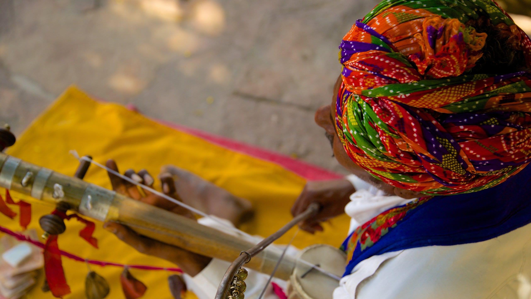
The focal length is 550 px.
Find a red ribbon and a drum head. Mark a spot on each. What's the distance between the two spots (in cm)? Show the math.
Red ribbon: pixel (56, 255), depth ≈ 73.3 cm
Drum head: pixel (316, 276), depth ≈ 78.6 cm
Gap across the image ≈ 35.6 cm
Depth gap = 78.6 - 73.3 = 5.3 cm
Distance = √(gap across the image² + depth gap²) = √(35.6² + 5.3²) = 36.0 cm
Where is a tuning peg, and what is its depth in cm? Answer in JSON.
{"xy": [53, 222], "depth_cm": 70.5}
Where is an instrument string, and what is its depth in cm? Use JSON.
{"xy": [190, 209], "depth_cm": 80.6}
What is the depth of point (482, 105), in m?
0.555
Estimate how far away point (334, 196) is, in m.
0.939
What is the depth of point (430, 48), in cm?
52.6
